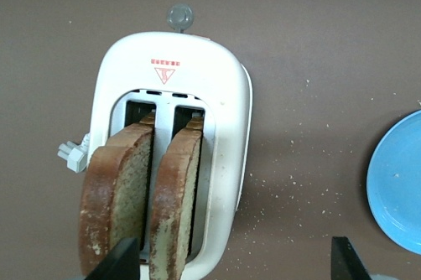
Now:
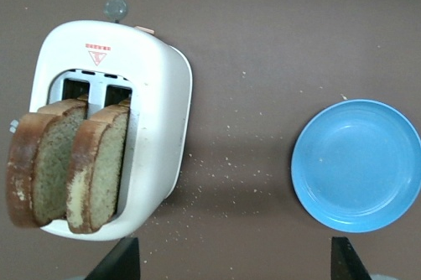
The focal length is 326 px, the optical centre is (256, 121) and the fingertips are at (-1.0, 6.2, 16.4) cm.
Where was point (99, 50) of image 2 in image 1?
[166, 66]
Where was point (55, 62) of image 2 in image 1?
[117, 82]
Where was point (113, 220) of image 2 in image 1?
[188, 262]
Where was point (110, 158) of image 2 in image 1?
[188, 193]
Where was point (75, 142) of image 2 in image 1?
[155, 182]
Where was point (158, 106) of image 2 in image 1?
[235, 128]
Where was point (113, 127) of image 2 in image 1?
[193, 158]
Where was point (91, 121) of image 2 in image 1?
[171, 154]
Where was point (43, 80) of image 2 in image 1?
[103, 104]
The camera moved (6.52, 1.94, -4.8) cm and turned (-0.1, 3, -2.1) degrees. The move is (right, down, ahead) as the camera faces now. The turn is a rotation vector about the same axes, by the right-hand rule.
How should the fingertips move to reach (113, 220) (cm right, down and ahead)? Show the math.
Match in image 1: (188, 262)
Lens distortion: small
With the camera's turn undone = (188, 262) rotated by (0.1, -3, 2.1) degrees = (165, 260)
Shift in x = 165 - 113 = 52 px
Pixels from centre = 165 - 256 = -91 px
Depth = (focal length * move right - pixels from centre * move ahead) / shift = (326 * 6.52 - (-91) * (-4.8)) / 52 = (2125.52 - 436.8) / 52 = 1688.72 / 52 = 32.5 cm
Right of the camera: about -14.4 cm
Down from the camera: about 10.0 cm
From the fingertips = (right, down, depth) - fingertips = (-14.4, 10.0, 32.5) - (-1.0, 6.2, 16.4) = (-13.4, 3.8, 16.1) cm
Between the fingers? no
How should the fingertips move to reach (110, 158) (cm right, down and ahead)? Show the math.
Match in image 1: (188, 193)
Lens distortion: small
With the camera's turn undone = (188, 193) rotated by (0.1, -3, 2.1) degrees = (167, 190)
Shift in x = 167 - 110 = 57 px
Pixels from centre = 167 - 256 = -89 px
Depth = (focal length * move right - pixels from centre * move ahead) / shift = (326 * 6.52 - (-89) * (-4.8)) / 57 = (2125.52 - 427.2) / 57 = 1698.32 / 57 = 29.8 cm
Right of the camera: about -13.5 cm
Down from the camera: about 3.4 cm
From the fingertips = (right, down, depth) - fingertips = (-13.5, 3.4, 29.8) - (-1.0, 6.2, 16.4) = (-12.5, -2.8, 13.4) cm
Between the fingers? no
